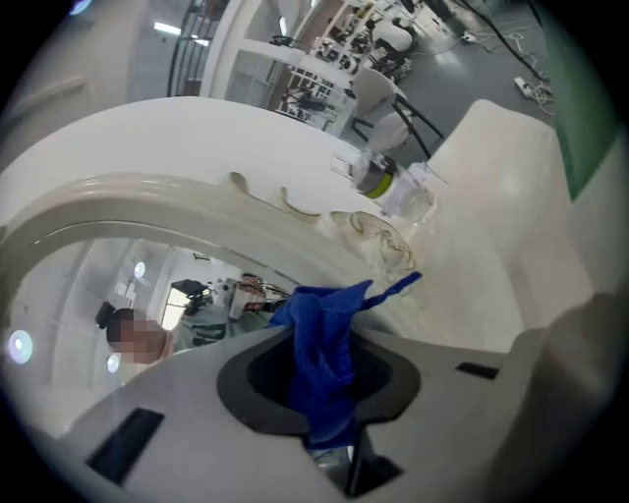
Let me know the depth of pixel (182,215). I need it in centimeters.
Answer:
9.5 centimeters
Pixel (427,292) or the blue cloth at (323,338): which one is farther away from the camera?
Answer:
pixel (427,292)
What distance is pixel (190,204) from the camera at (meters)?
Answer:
0.094 meters
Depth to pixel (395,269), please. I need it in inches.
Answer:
7.0 inches
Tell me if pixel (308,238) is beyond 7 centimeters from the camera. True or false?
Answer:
true
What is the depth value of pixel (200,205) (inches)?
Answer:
3.9 inches
